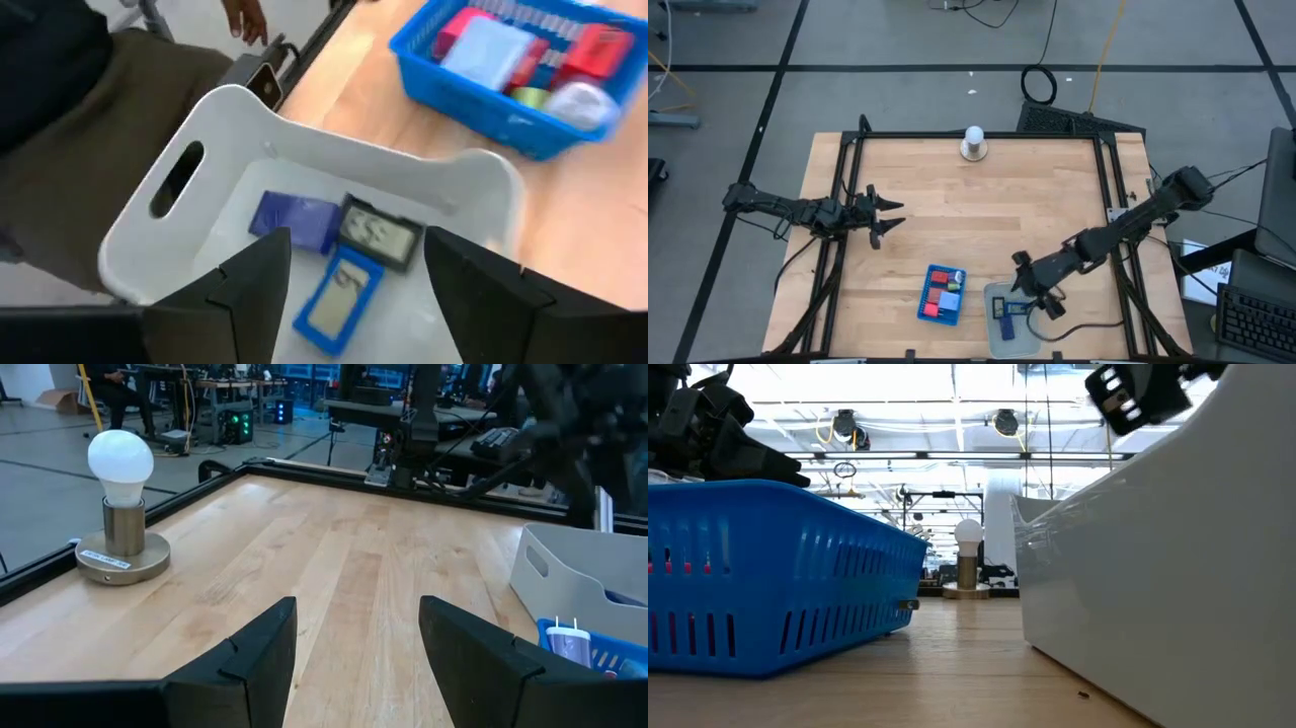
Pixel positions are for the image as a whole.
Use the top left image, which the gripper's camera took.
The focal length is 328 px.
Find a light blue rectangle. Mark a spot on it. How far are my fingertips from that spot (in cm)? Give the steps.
Where the fingertips would meet: at (357, 238), depth ≈ 10.9 cm
Light blue rectangle: at (486, 50), depth ≈ 22.8 cm
Ahead = object depth − fingertip depth = 22.8 − 10.9 = 11.9 cm
Right of the fingertips ≈ 10.2 cm
Down from the fingertips ≈ -11.1 cm
Straight-line distance = √(ahead² + right² + down²) = √(11.9² + 10.2² + (-11.1)²) = 19.2 cm
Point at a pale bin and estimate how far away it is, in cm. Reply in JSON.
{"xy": [203, 133], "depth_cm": 21.5}
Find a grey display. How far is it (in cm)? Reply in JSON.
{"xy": [380, 234], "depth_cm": 22.4}
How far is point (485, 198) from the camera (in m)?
0.180
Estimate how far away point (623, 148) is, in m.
0.241
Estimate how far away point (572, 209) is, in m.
0.227
